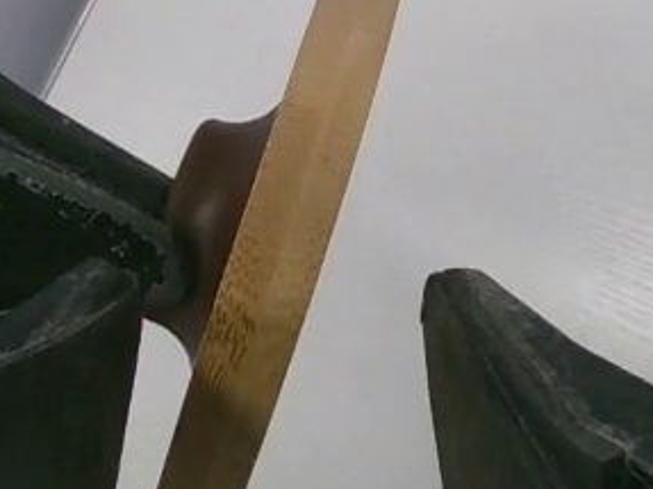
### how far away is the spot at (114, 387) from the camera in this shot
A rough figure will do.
I'd say 14 centimetres.

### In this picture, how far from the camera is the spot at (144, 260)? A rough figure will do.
16 centimetres or so.

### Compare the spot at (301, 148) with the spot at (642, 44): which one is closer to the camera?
Looks like the spot at (301, 148).

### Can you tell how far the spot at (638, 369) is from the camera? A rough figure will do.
41 centimetres, roughly.

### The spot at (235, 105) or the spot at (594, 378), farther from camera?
The spot at (235, 105) lies farther out.

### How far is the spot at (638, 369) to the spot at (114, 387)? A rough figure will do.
It comes to 31 centimetres.

